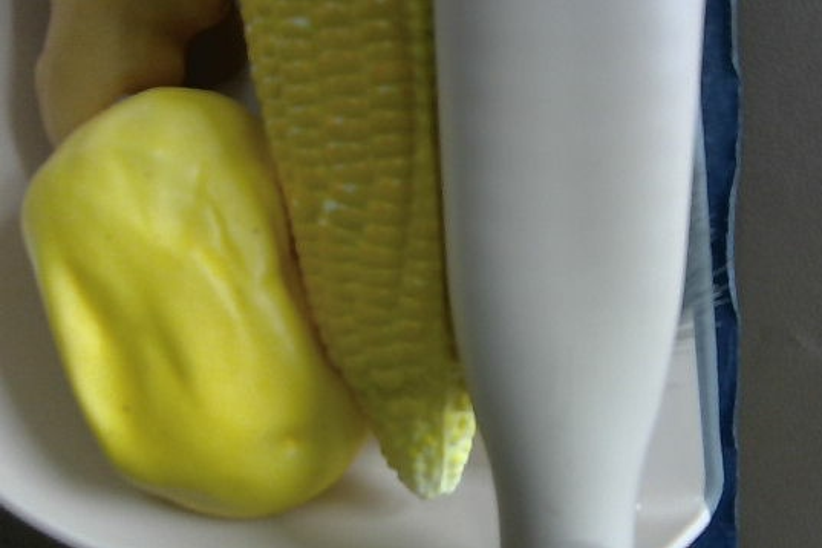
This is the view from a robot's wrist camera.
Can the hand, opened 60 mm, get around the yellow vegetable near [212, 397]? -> Yep
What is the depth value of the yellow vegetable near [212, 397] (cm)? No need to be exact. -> It's 12 cm away.
